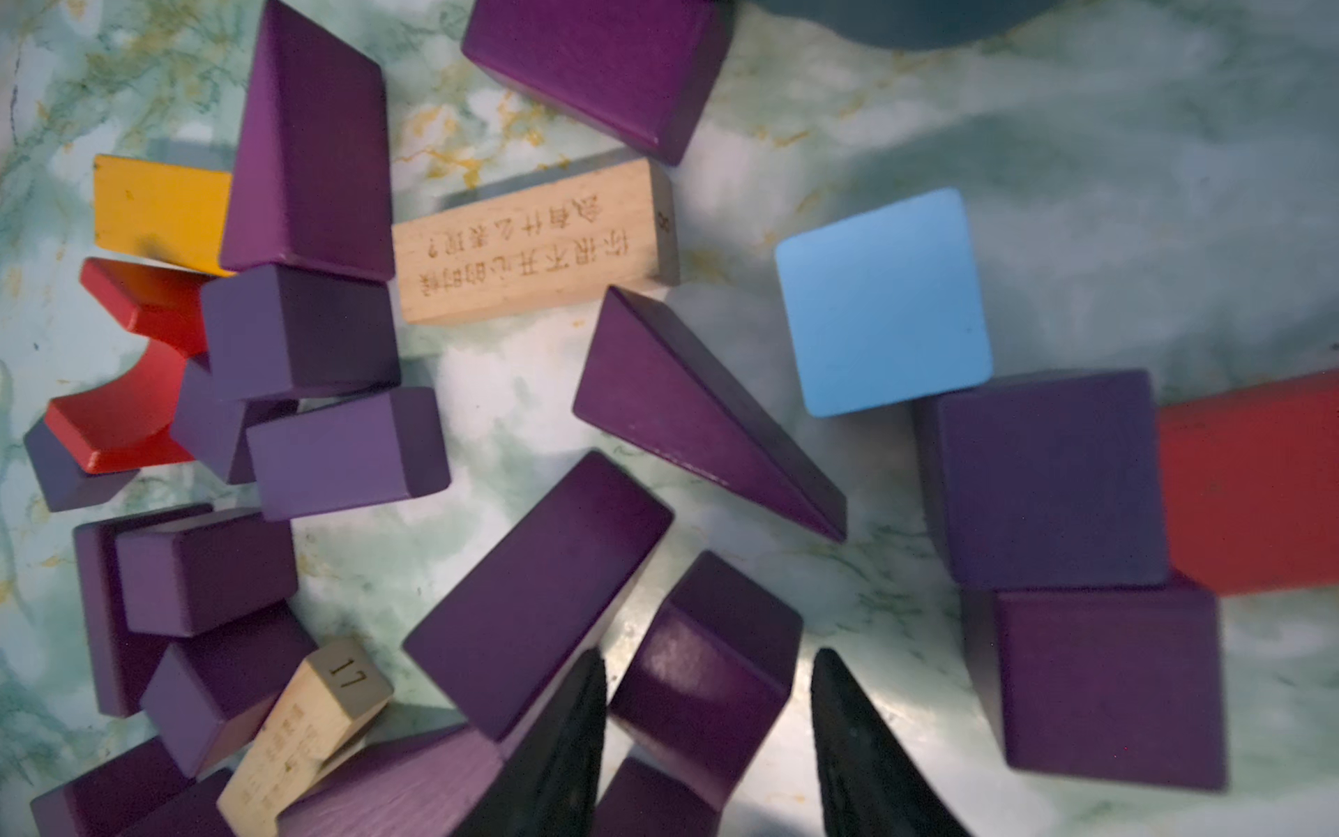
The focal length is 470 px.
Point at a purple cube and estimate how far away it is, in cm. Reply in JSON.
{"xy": [710, 667], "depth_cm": 9.0}
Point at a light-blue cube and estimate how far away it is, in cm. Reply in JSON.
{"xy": [885, 300], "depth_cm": 8.0}
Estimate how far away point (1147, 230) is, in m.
0.093
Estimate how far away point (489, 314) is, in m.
0.128
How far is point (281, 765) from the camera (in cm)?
14.9
